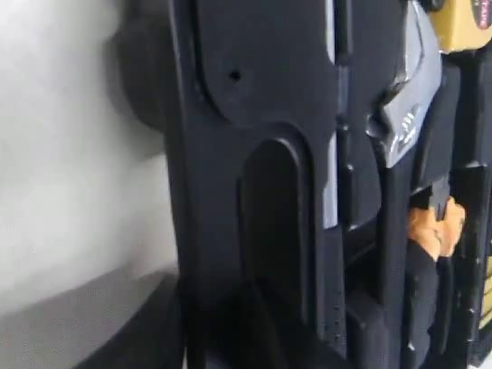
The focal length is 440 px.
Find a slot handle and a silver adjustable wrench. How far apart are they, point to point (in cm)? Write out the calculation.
Slot handle: at (275, 227), depth ≈ 12.5 cm
Silver adjustable wrench: at (406, 118), depth ≈ 15.7 cm
Offset across the image ≈ 6.2 cm
Depth offset = 15.7 - 12.5 = 3.2 cm
Total distance = √(offset across the image² + depth offset²) = √(6.2² + 3.2²) = 7.0 cm
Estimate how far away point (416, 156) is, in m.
0.169
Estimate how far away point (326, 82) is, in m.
0.120
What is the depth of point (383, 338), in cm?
16.4
